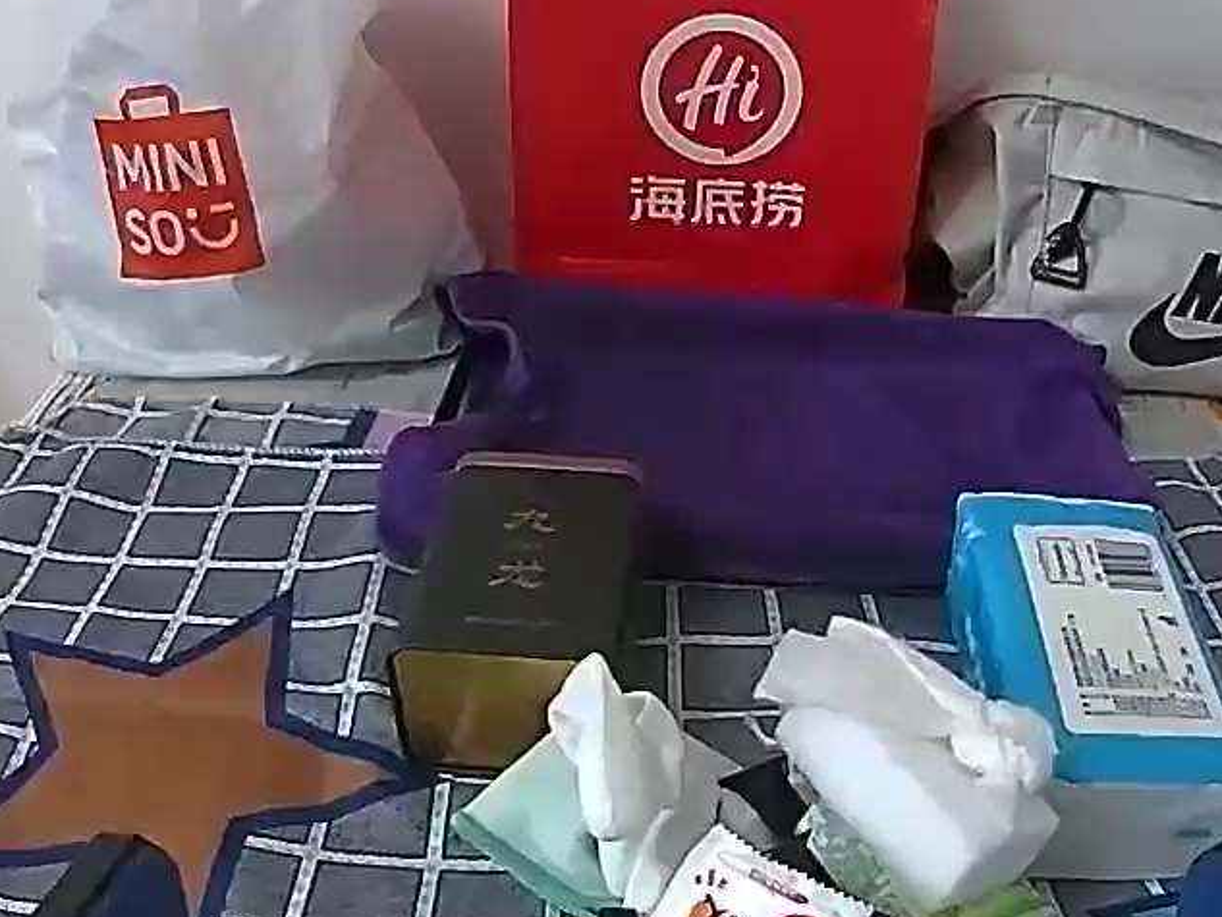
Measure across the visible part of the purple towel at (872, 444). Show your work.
True span ≈ 33.5 cm
Edge pixels: (450, 416), (1130, 462)
Span in the image = √((1130 − 450)² + (462 − 416)²) = 682 px
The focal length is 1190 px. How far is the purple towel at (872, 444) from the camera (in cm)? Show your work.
Depth = focal length × true span ÷ span in the image = 1190 × 33.5 ÷ 682 = 58.5 cm
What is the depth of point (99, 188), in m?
0.551
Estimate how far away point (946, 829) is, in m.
0.325
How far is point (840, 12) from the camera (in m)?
0.582
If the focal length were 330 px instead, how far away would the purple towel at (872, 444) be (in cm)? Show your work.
Depth = focal length × true span ÷ span in the image = 330 × 33.5 ÷ 682 = 16.2 cm
